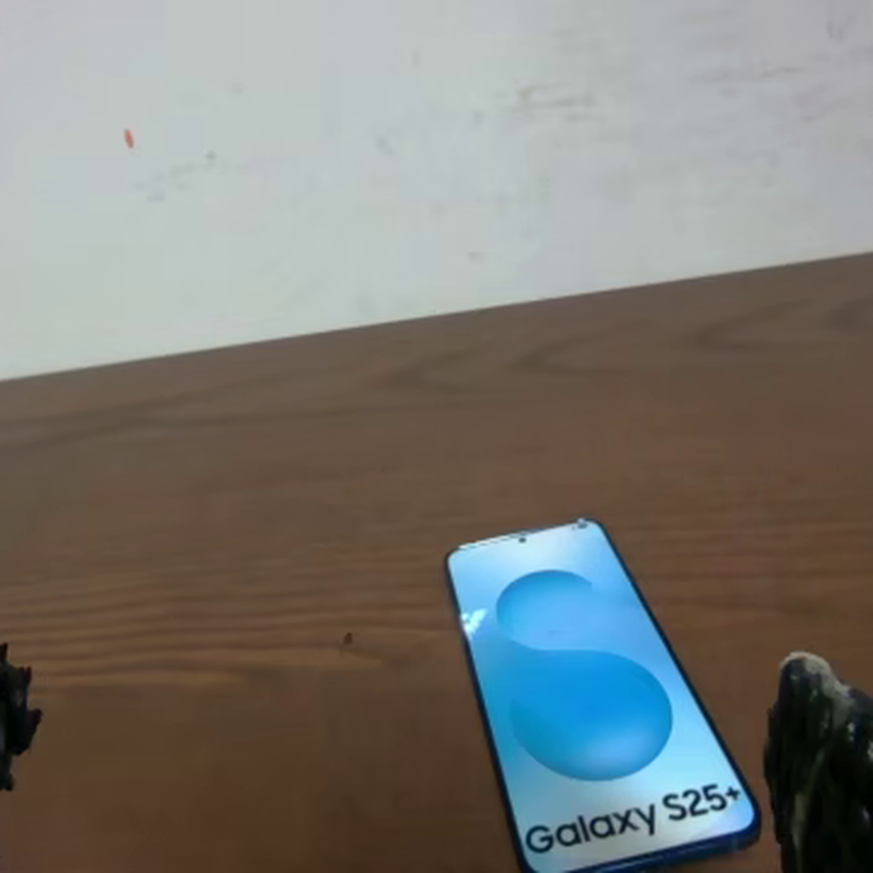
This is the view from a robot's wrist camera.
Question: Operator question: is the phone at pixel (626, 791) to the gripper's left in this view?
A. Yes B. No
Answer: B

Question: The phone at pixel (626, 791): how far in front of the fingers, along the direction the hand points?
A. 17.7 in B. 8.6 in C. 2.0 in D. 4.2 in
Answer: D

